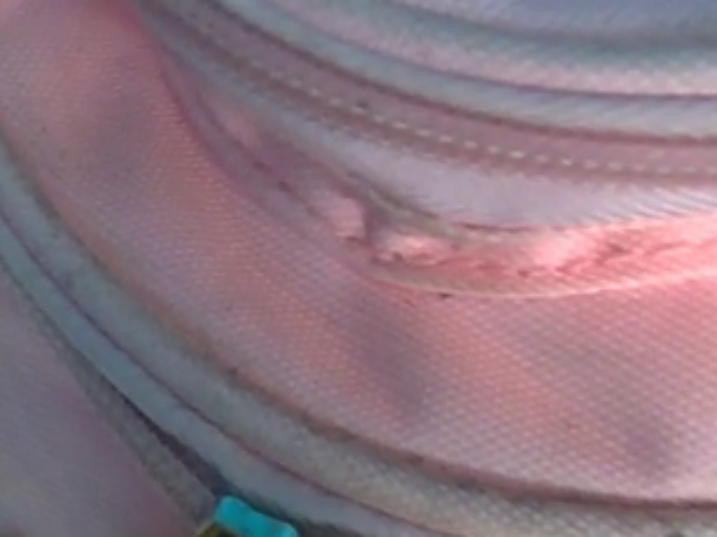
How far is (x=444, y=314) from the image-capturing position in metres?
0.08

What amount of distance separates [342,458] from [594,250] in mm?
27

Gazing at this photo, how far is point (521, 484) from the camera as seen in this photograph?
0.251ft

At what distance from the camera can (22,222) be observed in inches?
3.35

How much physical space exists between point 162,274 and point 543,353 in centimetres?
3.4

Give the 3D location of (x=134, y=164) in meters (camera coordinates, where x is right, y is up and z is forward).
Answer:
(-0.021, 0.010, 0.085)

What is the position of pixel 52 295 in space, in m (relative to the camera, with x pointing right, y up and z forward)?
(-0.030, -0.003, 0.085)

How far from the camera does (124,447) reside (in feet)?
0.28

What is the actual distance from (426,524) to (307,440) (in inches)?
0.48

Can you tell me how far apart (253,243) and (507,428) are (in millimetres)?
27

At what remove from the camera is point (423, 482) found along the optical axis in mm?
76

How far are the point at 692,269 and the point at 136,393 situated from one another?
4.9cm

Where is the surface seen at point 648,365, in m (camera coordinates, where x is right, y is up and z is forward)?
(0.023, -0.008, 0.078)

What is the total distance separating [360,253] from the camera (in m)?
0.08

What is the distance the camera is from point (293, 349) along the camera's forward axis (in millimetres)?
80

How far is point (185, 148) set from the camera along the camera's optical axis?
0.08m

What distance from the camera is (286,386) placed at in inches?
3.12
